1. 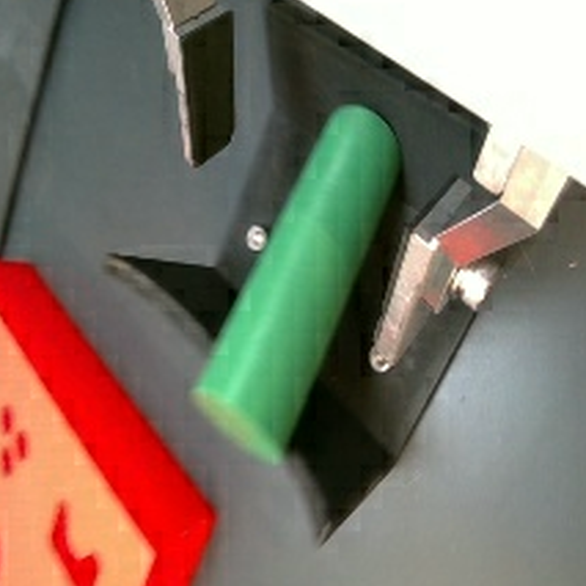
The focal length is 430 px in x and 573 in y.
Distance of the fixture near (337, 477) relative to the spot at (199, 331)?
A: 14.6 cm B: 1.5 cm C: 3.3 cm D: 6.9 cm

D

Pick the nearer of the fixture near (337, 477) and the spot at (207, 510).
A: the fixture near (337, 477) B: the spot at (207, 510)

A

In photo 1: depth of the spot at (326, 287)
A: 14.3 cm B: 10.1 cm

A

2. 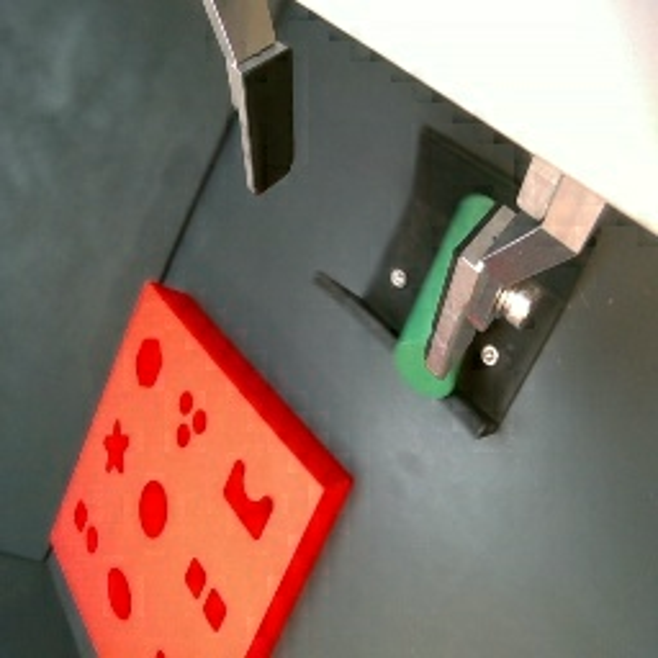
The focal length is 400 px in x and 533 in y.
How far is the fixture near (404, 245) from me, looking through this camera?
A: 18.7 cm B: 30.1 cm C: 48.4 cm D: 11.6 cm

B

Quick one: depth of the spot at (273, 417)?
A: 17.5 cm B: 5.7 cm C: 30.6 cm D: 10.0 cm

C

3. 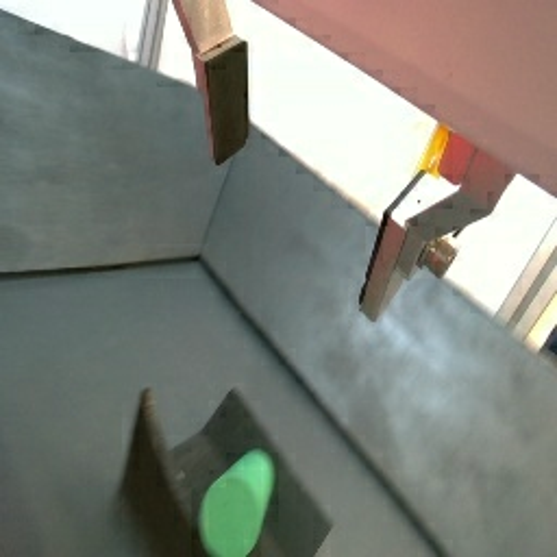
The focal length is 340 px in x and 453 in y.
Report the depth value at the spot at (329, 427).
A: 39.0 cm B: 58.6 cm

A

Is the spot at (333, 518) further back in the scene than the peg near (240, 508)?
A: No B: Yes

B

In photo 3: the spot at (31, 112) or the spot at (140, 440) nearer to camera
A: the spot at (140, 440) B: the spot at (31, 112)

A

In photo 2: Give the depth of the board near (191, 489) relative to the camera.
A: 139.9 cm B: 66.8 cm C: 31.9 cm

C

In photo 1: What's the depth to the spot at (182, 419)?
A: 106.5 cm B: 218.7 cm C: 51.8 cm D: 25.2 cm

D

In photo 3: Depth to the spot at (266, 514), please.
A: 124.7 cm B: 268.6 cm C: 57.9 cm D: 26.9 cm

D

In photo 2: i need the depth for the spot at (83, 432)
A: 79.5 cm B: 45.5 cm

B

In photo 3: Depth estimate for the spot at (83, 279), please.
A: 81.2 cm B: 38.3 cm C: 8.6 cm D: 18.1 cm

B

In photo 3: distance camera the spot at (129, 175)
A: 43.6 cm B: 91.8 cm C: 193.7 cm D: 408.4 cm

A

